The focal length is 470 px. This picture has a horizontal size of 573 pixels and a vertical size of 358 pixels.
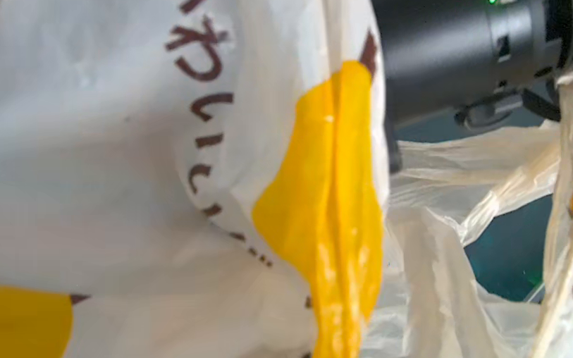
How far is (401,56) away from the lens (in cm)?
12.1

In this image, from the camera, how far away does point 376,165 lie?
0.084 meters

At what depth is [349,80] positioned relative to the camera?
0.260ft

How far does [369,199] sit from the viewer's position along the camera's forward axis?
8.3 centimetres

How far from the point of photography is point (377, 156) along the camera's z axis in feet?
0.276

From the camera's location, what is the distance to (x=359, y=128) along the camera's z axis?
0.081 m

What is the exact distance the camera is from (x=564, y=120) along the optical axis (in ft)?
0.521

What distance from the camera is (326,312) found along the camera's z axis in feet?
0.263

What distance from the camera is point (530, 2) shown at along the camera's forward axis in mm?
117
